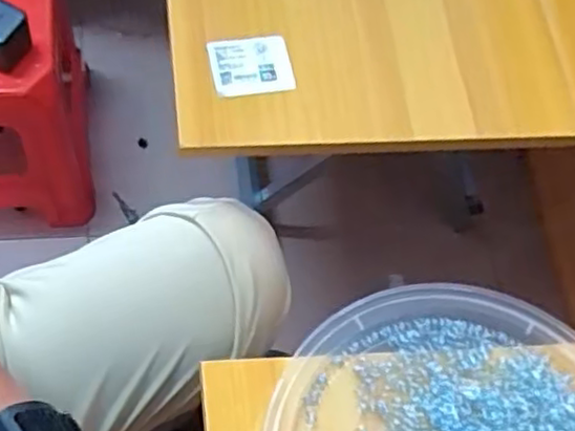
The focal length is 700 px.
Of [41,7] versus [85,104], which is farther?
[85,104]

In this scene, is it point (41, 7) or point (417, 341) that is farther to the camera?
point (41, 7)

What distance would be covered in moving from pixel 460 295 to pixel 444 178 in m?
0.626

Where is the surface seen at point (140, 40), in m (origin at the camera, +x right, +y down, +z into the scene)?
(-0.240, -0.280, 1.145)

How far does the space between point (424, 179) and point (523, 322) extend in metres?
0.630

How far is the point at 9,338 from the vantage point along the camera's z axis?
0.450 m

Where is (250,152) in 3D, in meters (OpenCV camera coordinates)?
(-0.029, -0.045, 0.521)

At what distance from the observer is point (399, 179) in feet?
3.621

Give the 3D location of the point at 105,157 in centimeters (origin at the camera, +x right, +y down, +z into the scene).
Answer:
(-28.5, -9.2, 108.0)

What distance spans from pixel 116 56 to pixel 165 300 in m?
0.763

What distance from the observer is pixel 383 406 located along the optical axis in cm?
43.6

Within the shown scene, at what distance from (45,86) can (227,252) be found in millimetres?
432

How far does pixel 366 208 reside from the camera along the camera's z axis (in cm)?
114.5

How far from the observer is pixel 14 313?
46.0 centimetres

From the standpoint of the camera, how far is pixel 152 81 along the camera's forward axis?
1098 millimetres

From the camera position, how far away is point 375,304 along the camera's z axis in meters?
0.460

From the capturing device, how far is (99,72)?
3.684ft

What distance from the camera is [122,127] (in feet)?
3.555

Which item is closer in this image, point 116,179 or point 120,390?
point 120,390

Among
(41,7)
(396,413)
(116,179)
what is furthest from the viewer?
(116,179)

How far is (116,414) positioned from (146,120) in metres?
0.684

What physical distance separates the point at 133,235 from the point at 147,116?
2.034ft

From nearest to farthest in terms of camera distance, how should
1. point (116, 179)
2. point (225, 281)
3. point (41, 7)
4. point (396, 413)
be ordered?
point (396, 413) < point (225, 281) < point (41, 7) < point (116, 179)
